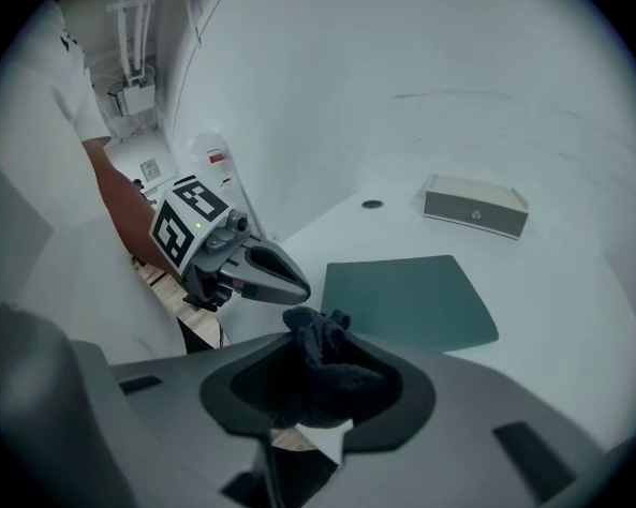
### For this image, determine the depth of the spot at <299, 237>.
Somewhere near 0.398 m.

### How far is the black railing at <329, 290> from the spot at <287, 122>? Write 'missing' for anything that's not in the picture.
missing

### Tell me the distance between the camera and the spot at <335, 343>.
It's roughly 0.091 m from the lens.

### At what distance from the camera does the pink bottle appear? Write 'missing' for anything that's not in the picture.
missing

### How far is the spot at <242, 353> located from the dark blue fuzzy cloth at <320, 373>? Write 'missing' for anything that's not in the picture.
Estimated: 0.042 m.

